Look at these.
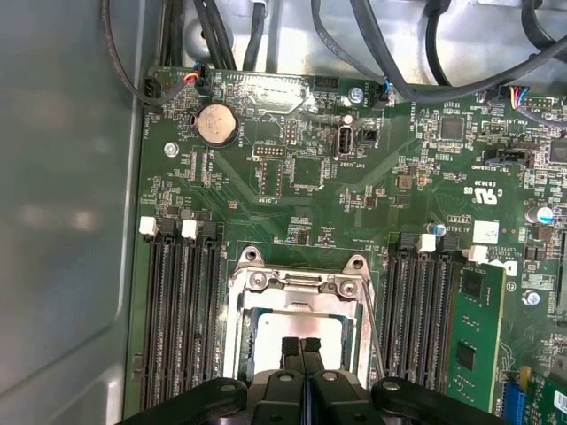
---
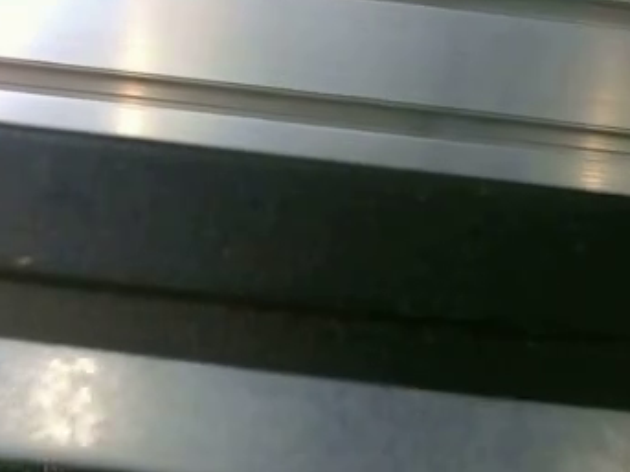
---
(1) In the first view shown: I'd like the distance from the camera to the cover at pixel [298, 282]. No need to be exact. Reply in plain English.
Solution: The camera's distance to the cover at pixel [298, 282] comes out to 18 centimeters.
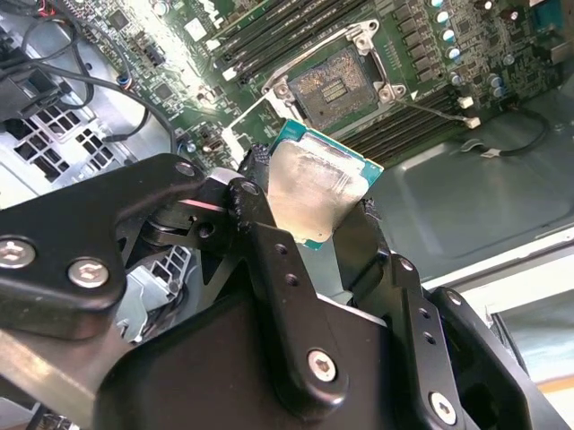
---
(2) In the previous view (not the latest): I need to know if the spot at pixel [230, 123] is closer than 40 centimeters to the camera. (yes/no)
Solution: Yes.
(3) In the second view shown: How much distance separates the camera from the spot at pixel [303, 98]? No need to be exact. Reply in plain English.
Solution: The picture puts the spot at pixel [303, 98] at a depth of 22 centimeters.
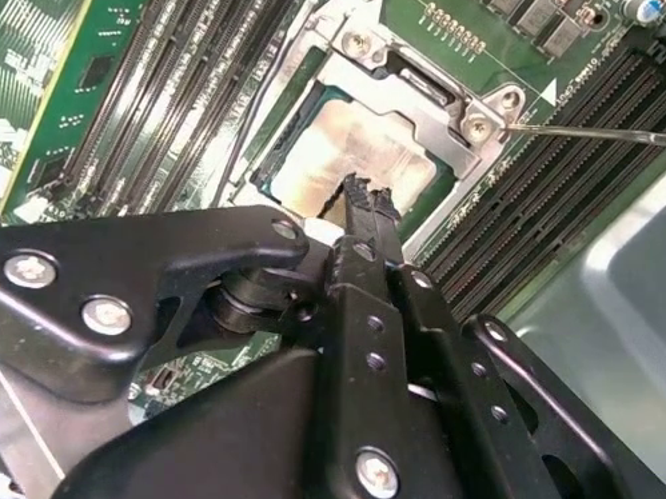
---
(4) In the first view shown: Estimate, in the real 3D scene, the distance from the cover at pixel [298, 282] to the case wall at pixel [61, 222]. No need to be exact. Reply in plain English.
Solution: In the real scene, the cover at pixel [298, 282] and the case wall at pixel [61, 222] are separated by 11 centimeters, point to point.
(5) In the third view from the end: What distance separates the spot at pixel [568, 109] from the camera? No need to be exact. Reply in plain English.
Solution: Seen from the camera, the spot at pixel [568, 109] lies at a depth of 22 centimeters.
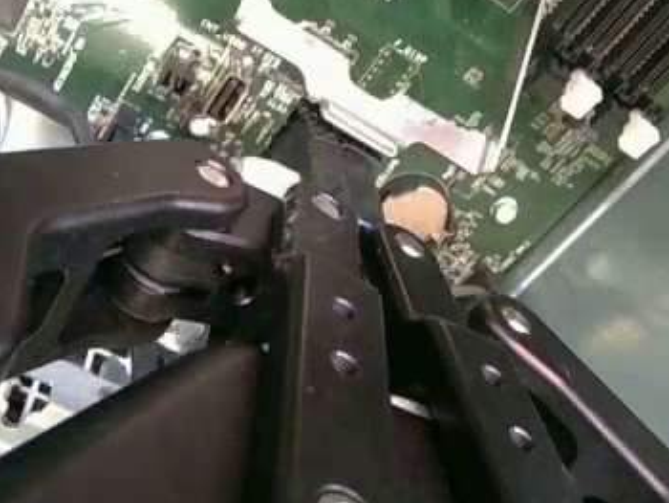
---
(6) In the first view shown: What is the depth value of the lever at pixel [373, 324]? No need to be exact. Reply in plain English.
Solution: The camera's distance to the lever at pixel [373, 324] comes out to 18 centimeters.
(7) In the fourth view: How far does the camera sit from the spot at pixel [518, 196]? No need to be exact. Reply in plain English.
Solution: The camera sees the spot at pixel [518, 196] at a depth of 18 centimeters.
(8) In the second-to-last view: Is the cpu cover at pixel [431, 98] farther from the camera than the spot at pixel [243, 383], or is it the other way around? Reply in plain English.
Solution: Out of the cpu cover at pixel [431, 98] and the spot at pixel [243, 383], the one further from the camera is the cpu cover at pixel [431, 98].
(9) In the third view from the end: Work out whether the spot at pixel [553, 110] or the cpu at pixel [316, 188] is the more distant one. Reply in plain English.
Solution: Of the spot at pixel [553, 110] and the cpu at pixel [316, 188], the more remote from the camera is the spot at pixel [553, 110].
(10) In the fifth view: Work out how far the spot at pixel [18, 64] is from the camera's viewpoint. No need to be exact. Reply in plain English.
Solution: The spot at pixel [18, 64] is at a depth of 19 centimeters.
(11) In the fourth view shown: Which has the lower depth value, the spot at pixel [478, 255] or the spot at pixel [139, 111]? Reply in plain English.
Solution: Comparing the spot at pixel [478, 255] and the spot at pixel [139, 111], the smaller distance from the camera belongs to the spot at pixel [139, 111].
